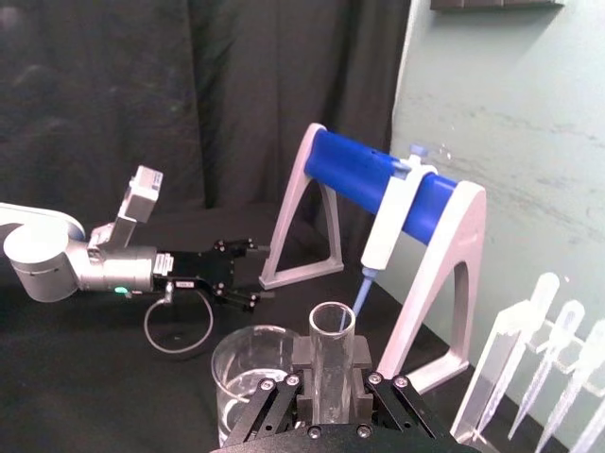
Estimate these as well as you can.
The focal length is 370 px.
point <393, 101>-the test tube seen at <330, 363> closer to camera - the test tube seen at <330, 363>
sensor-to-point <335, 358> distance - 13 cm
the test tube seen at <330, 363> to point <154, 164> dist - 78 cm
